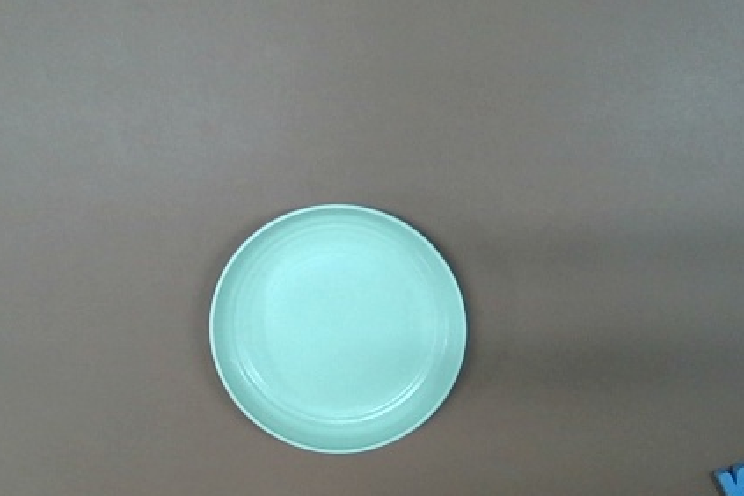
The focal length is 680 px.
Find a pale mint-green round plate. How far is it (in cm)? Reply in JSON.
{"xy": [338, 308], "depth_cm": 55.1}
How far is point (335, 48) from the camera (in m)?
0.52
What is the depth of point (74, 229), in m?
0.56
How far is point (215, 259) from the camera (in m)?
0.55
